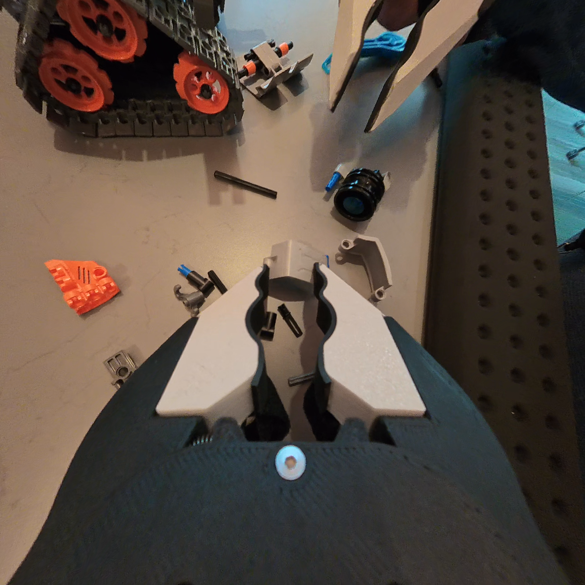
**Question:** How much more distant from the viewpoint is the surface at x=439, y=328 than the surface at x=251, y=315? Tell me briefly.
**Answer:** 2.5 inches behind.

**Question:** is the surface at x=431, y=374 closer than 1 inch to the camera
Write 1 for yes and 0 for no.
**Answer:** 0

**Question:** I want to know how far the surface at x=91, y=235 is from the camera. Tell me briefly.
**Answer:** Maybe 6.1 inches.

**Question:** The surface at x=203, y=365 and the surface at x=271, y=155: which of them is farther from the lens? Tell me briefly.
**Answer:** I think the surface at x=271, y=155.

